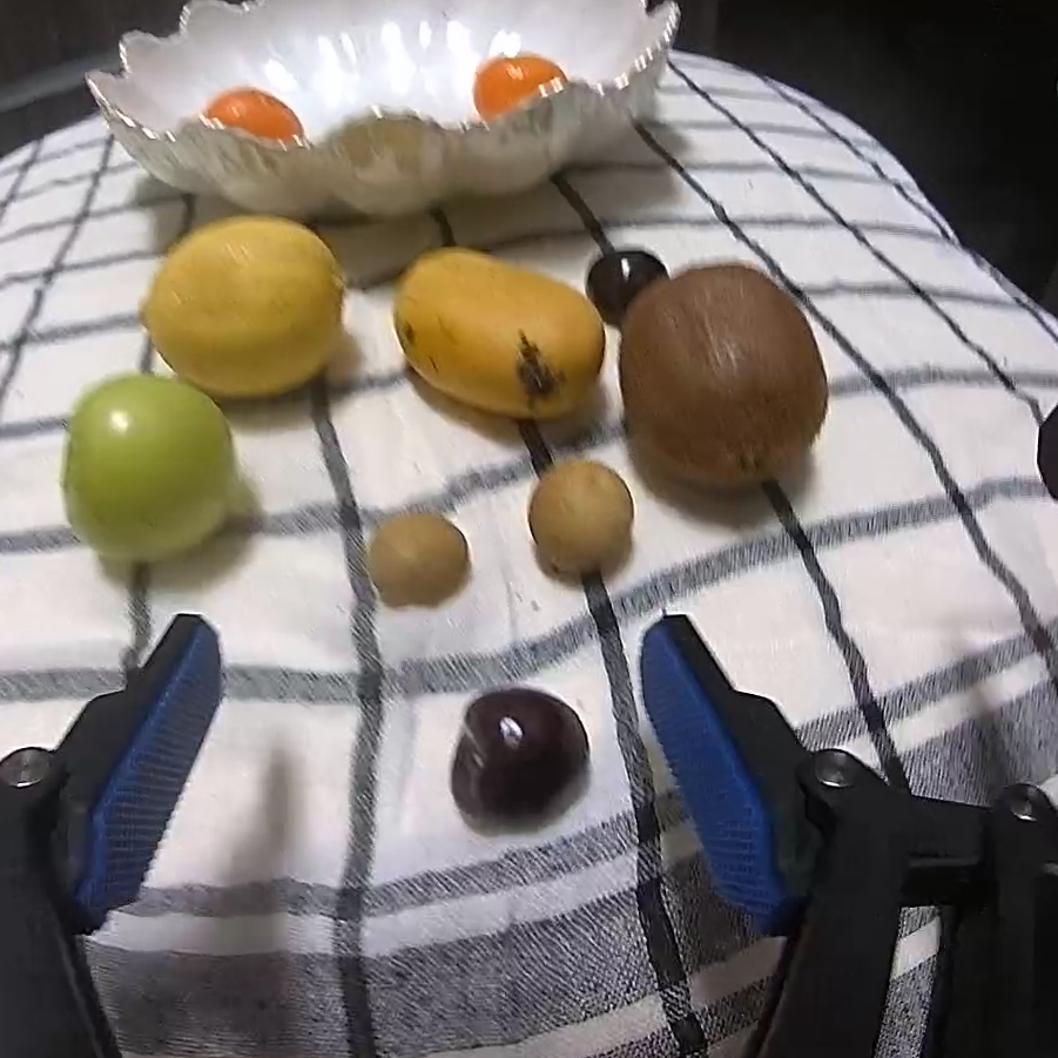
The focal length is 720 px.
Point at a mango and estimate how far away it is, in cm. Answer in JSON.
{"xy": [499, 336], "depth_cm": 18.8}
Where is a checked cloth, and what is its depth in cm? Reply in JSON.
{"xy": [336, 972], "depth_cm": 10.8}
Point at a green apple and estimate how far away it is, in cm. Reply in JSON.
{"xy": [147, 473], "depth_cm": 15.8}
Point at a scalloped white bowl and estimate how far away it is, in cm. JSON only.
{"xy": [376, 55], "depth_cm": 40.8}
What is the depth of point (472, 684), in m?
0.15
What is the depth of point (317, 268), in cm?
20.3
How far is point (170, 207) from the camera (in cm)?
32.4
